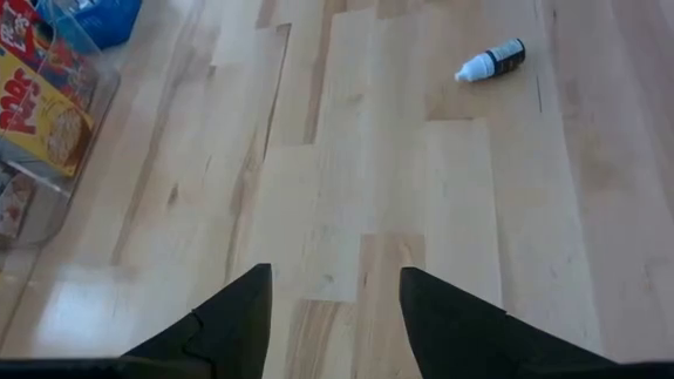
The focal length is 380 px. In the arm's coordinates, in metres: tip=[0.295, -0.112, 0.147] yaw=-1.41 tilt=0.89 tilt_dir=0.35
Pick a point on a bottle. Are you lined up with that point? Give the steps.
Bottle: pixel (503, 58)
Where the gripper would land if it went straight down: (375, 360)
Offset right in the image: about 0.114 m
Offset up in the image: about 0.196 m
Image right, in the arm's axes = (cos(yaw), sin(yaw)) = (cos(-1.41), sin(-1.41)) = (0.160, -0.987)
Image up, in the arm's axes = (-sin(yaw), cos(yaw)) = (0.987, 0.160)
Move = offset right * image right + offset up * image up = 0.114 * (0.160, -0.987) + 0.196 * (0.987, 0.160) = (0.212, -0.081) m
Target = tip + move = (0.295, -0.112) + (0.212, -0.081) = (0.507, -0.193) m
Distance to move = sqrt(0.212^2 + (-0.081)^2) = 0.227 m
Lined up (within 0.02 m)? 0.227 >= 0.02, so no
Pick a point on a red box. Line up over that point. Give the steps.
Red box: pixel (2, 18)
Where the gripper would land if it went straight down: (375, 360)
Offset right in the image: about -0.308 m
Offset up in the image: about 0.296 m
Image right, in the arm's axes = (cos(yaw), sin(yaw)) = (cos(-1.41), sin(-1.41)) = (0.160, -0.987)
Image up, in the arm's axes = (-sin(yaw), cos(yaw)) = (0.987, 0.160)
Move = offset right * image right + offset up * image up = -0.308 * (0.160, -0.987) + 0.296 * (0.987, 0.160) = (0.243, 0.351) m
Target = tip + move = (0.295, -0.112) + (0.243, 0.351) = (0.538, 0.239) m
Distance to move = sqrt(0.243^2 + 0.351^2) = 0.427 m
Lined up already (within 0.02 m)? 0.427 >= 0.02, so no
